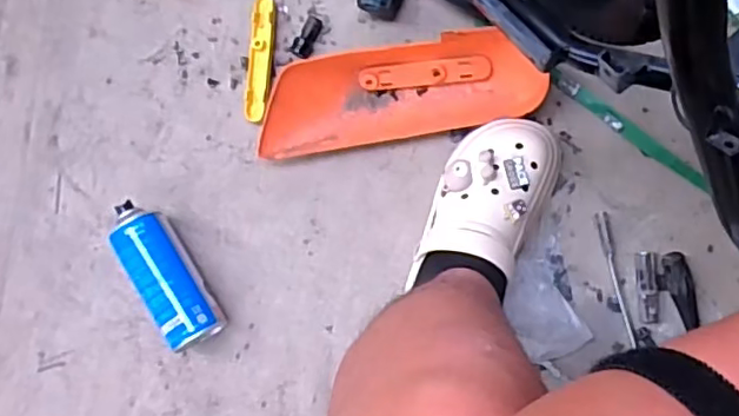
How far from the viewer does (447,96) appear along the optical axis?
2.654ft

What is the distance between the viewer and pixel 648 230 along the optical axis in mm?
747

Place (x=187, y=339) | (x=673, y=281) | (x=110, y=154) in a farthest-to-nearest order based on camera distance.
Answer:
(x=110, y=154) → (x=187, y=339) → (x=673, y=281)

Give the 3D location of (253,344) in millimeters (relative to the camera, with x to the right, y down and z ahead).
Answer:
(-134, 162, 844)

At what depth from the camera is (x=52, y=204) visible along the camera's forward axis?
2.971ft

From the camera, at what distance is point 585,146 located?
0.77 metres

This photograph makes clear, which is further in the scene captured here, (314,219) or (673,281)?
(314,219)

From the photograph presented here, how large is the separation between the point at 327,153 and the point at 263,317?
0.21 meters

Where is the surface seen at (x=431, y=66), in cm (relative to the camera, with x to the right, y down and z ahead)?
(7.4, -16.5, 78.9)

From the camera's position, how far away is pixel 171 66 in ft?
2.94

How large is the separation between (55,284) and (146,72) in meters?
0.28

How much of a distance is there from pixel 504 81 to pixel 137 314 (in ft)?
1.71

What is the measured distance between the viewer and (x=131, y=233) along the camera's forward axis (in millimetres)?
815

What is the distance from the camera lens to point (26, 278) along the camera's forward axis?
0.91 meters

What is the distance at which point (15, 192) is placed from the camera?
92.0 centimetres

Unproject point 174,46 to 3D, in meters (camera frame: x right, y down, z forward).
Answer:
(-0.239, -0.203, 0.898)

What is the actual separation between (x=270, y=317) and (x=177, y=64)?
1.106ft

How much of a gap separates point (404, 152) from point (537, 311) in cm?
24.4

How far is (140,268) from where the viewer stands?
81.3 centimetres

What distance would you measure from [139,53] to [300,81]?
0.789 feet

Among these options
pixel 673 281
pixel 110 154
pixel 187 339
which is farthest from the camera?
pixel 110 154

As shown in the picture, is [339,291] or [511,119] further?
[339,291]

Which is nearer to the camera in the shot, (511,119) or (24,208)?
(511,119)
